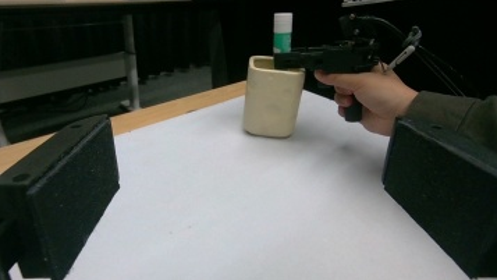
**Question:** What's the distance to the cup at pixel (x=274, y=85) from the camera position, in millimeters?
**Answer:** 429mm

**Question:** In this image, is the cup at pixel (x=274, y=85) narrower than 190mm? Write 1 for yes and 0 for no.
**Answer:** 1

